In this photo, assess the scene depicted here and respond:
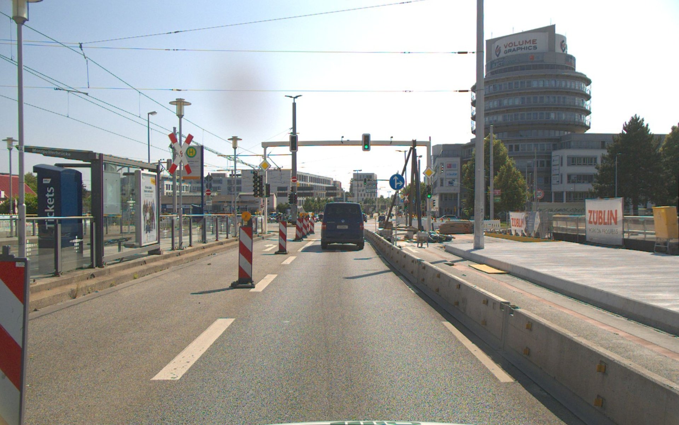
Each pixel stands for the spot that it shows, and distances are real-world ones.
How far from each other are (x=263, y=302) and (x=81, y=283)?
10.8ft

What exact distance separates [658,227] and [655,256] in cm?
292

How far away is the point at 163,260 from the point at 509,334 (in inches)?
446

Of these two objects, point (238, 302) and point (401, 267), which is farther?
point (401, 267)

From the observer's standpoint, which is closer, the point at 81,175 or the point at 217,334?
the point at 217,334

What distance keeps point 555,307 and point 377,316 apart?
316 cm

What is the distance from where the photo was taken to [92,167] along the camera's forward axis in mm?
12061

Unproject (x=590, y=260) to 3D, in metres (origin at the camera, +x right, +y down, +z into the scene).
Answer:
(6.66, 1.34, 15.51)

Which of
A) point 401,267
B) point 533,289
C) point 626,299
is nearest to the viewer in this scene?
point 626,299

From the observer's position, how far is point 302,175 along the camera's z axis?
200 ft

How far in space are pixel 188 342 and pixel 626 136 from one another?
3322 inches

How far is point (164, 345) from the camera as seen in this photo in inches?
255

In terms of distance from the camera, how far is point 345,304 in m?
9.54

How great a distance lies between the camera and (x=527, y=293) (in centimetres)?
1166

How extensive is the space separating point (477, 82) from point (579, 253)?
7518 mm

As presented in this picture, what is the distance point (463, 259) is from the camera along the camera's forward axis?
20.6 meters

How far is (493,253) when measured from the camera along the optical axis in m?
19.1

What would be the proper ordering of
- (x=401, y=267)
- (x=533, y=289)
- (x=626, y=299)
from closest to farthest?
(x=626, y=299)
(x=533, y=289)
(x=401, y=267)

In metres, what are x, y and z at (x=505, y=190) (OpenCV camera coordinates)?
(21.29, -2.30, 75.81)

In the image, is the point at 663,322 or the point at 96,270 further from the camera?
the point at 96,270

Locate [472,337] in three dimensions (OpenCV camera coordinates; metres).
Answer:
(1.59, 1.52, 7.12)

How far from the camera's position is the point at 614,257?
53.5 ft

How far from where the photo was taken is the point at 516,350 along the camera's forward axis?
19.7 ft
